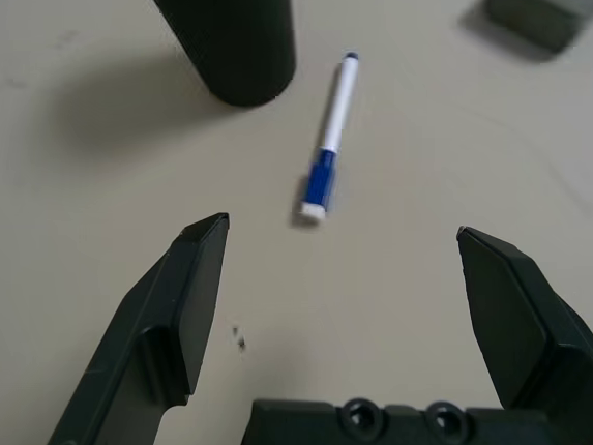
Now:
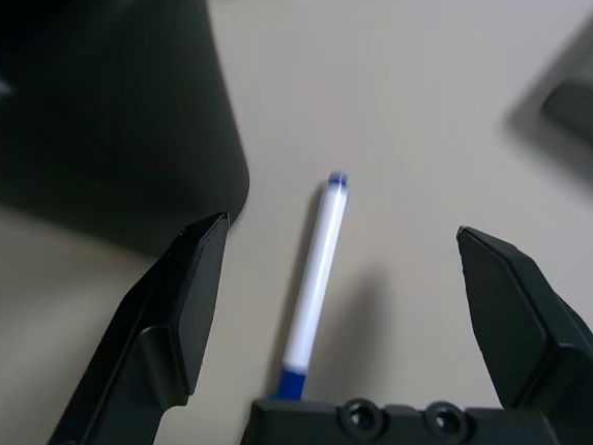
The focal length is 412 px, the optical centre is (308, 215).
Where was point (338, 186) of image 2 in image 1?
[353, 60]
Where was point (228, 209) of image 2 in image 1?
[287, 68]
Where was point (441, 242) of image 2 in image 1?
[419, 89]
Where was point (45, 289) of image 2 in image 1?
[176, 127]
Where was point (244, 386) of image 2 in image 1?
[300, 170]
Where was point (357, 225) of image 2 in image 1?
[366, 83]
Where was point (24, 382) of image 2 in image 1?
[169, 174]
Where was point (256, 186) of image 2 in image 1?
[302, 65]
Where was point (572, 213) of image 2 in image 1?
[503, 69]
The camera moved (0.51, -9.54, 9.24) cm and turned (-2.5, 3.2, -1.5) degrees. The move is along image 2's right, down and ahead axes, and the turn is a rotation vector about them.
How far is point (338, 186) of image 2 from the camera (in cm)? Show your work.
In image 1: (353, 60)
Lens distortion: small
Corrected for the turn = (353, 60) rotated by (2.5, -3.2, 1.5) degrees = (335, 41)
Disparity in y = 41 - 186 = -145 px
Pixels from centre = 41 - 215 = -174 px
Depth = (focal length × move down - pixels from centre × move ahead) / disparity = (412 × (-9.54) - (-174) × 9.24) / (-145) = (-3930.48 - (-1607.76)) / (-145) = -2322.72 / (-145) = 16.0 cm
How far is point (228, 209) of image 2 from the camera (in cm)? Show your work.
In image 1: (287, 68)
Lens distortion: small
Corrected for the turn = (287, 68) rotated by (2.5, -3.2, 1.5) degrees = (267, 46)
Disparity in y = 46 - 209 = -163 px
Pixels from centre = 46 - 215 = -169 px
Depth = (focal length × move down - pixels from centre × move ahead) / disparity = (412 × (-9.54) - (-169) × 9.24) / (-163) = (-3930.48 - (-1561.56)) / (-163) = -2368.92 / (-163) = 14.5 cm
